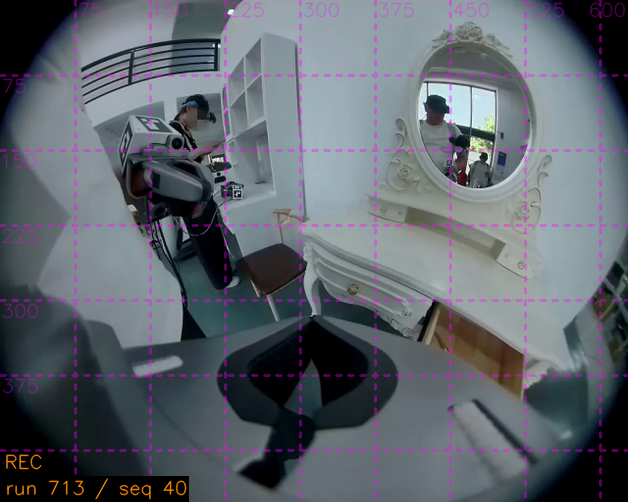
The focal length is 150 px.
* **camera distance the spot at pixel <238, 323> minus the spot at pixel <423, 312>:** 29.5 in
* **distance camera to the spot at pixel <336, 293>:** 22.1 in
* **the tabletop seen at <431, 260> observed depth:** 14.8 in
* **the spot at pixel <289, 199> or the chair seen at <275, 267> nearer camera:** the chair seen at <275, 267>
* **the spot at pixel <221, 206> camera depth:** 36.6 in
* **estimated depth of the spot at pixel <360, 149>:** 27.4 in
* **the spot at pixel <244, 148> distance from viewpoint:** 51.8 in
